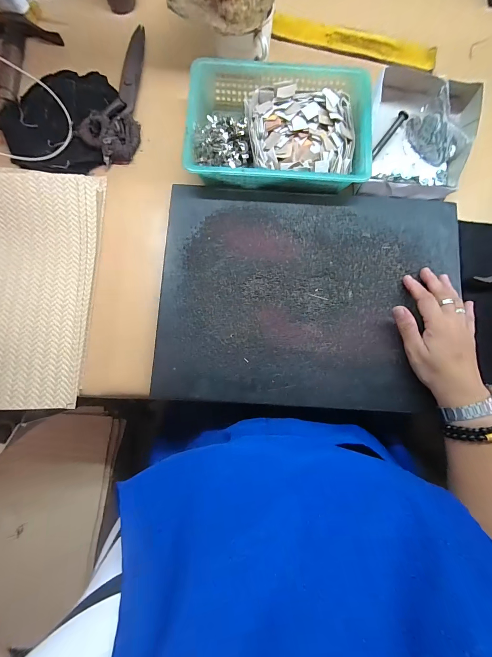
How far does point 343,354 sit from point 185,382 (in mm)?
207

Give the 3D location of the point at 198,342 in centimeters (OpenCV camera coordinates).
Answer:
(-6.1, 1.8, 36.9)

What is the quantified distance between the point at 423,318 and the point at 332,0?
2.375 feet

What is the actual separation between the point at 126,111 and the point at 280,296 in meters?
0.365

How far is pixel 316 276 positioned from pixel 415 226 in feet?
0.516

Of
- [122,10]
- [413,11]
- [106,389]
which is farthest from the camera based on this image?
[413,11]

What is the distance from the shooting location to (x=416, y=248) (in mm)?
391

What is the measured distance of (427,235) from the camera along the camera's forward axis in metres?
0.392

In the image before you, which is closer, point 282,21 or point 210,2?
point 210,2

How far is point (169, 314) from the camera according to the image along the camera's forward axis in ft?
1.228

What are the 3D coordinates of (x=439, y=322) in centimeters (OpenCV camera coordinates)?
(23.0, -0.7, 33.6)

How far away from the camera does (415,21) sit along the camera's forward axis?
1.687 ft

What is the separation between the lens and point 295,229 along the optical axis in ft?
1.291

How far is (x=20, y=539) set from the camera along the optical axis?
0.521m

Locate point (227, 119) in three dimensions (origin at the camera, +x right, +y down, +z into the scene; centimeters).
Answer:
(-2.6, -28.6, 38.9)

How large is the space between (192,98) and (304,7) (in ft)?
1.615

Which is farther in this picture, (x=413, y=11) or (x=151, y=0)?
(x=413, y=11)

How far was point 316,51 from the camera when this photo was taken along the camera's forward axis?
17.85 inches

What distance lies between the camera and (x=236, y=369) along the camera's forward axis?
1.196 feet

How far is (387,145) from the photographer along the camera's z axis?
414mm

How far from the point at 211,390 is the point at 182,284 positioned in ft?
0.477

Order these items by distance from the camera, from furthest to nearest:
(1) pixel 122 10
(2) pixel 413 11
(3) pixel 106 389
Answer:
(2) pixel 413 11 → (1) pixel 122 10 → (3) pixel 106 389

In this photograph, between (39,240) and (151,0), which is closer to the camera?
(39,240)
